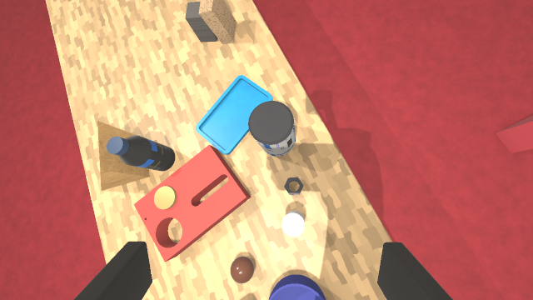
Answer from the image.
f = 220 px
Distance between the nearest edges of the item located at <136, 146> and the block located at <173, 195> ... 1.3 in
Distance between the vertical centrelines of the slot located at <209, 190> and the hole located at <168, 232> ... 4.3 in
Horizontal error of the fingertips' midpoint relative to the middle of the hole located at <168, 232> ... 9.3 in
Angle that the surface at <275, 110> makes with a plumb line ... 90 degrees
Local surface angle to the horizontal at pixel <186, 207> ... 1 degree
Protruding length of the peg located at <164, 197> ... 0.3 in
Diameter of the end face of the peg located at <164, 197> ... 1.7 in
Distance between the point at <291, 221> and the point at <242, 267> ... 4.8 in
